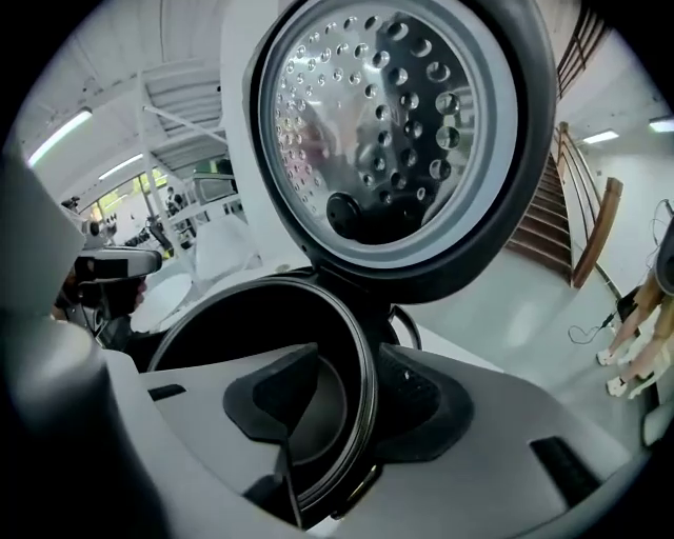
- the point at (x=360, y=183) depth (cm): 11.2
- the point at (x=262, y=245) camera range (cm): 84.7
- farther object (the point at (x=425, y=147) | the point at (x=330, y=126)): point at (x=330, y=126)
